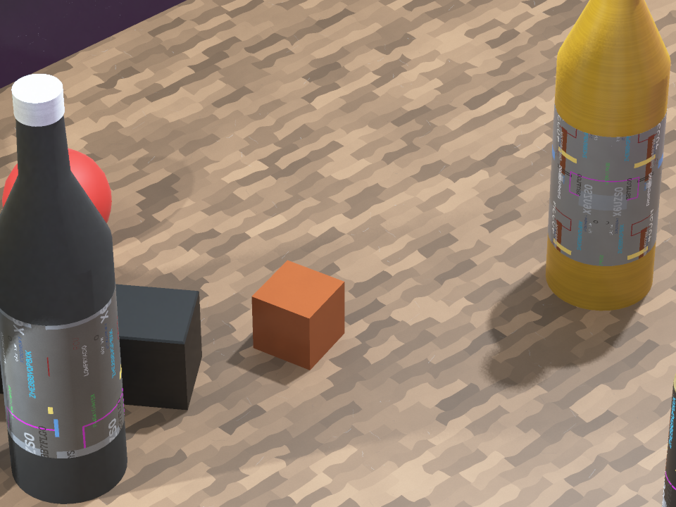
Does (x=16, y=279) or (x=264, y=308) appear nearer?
(x=16, y=279)

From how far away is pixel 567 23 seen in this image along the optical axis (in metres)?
2.263

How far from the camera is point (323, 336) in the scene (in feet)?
6.346

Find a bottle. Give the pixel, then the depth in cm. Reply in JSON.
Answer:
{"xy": [58, 316], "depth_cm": 173.4}

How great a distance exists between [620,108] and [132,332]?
1.165 feet

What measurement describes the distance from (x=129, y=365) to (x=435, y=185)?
0.325 metres

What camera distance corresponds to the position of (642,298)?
199.2 cm

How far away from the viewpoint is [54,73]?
2.212 meters

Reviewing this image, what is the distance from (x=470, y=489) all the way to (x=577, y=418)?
10.1 centimetres

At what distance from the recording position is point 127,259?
202.9 centimetres

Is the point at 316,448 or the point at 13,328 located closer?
the point at 13,328

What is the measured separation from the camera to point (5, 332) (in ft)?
5.769

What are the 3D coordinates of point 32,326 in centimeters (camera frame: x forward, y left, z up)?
(174.0, 18.8, -4.5)

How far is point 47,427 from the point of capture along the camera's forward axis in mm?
1790

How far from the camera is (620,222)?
1.934 m

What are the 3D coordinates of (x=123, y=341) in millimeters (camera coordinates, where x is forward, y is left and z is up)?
(1870, 141, -58)

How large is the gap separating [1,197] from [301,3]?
33.7 cm

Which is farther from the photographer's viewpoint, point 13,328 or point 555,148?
point 555,148
